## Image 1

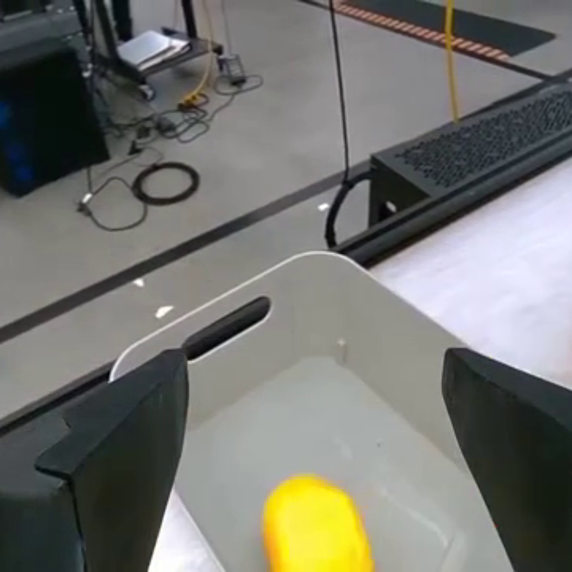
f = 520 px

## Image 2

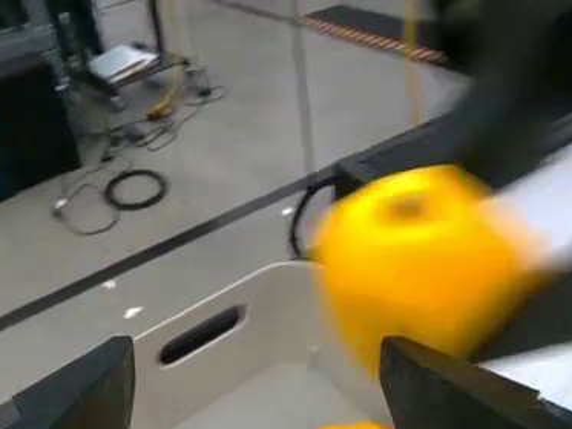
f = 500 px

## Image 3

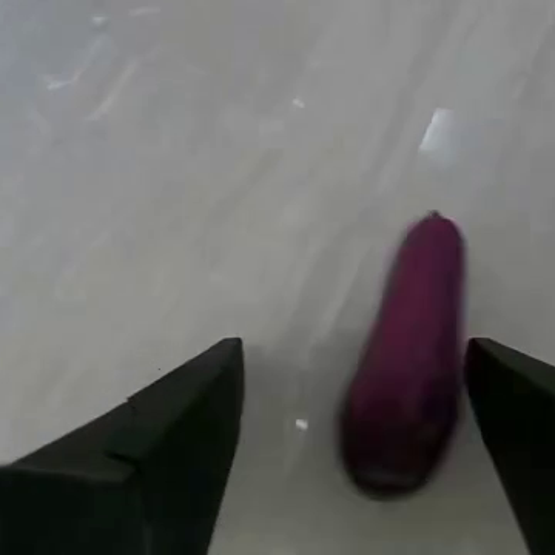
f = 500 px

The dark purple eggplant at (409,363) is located 13mm from the end effector's fingertips.
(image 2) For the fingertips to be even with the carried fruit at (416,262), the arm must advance 15mm.
